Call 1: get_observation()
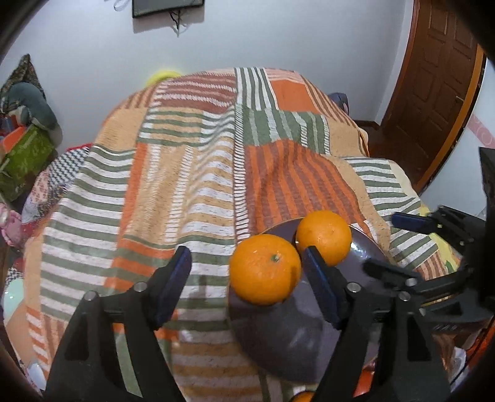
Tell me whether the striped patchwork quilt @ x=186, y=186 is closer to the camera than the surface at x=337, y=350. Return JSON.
{"estimate": false}

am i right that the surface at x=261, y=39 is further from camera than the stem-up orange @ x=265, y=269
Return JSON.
{"estimate": true}

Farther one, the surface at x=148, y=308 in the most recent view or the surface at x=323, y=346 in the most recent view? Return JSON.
{"estimate": "surface at x=323, y=346 in the most recent view"}

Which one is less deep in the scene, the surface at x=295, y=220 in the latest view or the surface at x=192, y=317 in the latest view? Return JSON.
{"estimate": "surface at x=192, y=317 in the latest view"}

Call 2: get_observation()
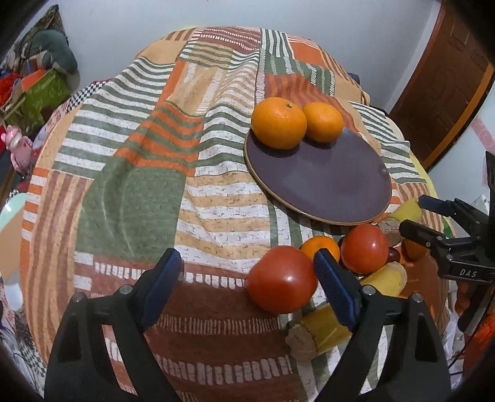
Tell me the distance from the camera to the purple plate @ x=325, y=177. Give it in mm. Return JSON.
{"estimate_mm": 211}

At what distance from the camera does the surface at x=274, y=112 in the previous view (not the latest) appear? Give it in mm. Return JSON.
{"estimate_mm": 388}

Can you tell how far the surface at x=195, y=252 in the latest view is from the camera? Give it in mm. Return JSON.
{"estimate_mm": 135}

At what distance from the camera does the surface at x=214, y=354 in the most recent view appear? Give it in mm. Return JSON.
{"estimate_mm": 96}

